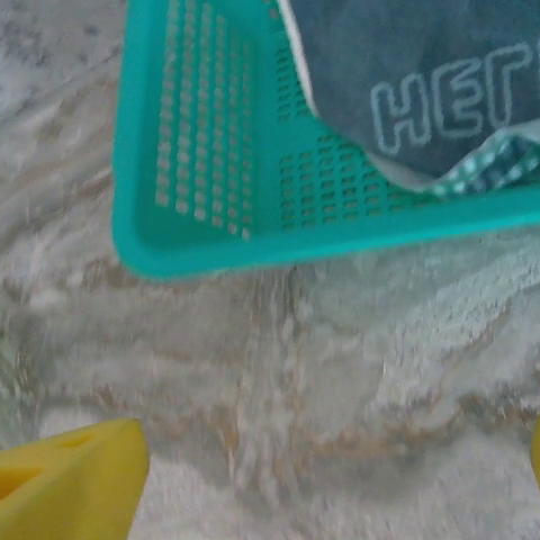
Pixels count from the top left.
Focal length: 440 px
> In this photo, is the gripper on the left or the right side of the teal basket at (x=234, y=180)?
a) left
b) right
b)
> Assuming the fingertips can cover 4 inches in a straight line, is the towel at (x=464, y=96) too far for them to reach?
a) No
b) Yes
b)
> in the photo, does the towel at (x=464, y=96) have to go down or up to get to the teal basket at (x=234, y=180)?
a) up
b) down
b)
